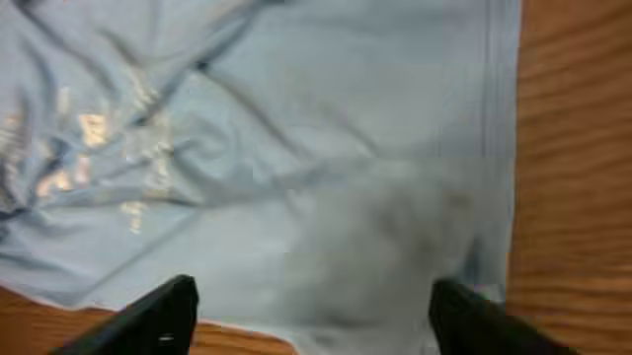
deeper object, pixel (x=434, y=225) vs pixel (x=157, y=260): pixel (x=157, y=260)
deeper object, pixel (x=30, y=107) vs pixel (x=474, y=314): pixel (x=30, y=107)
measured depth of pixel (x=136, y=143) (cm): 26
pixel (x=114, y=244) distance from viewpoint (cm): 27
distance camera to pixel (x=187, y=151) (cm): 25
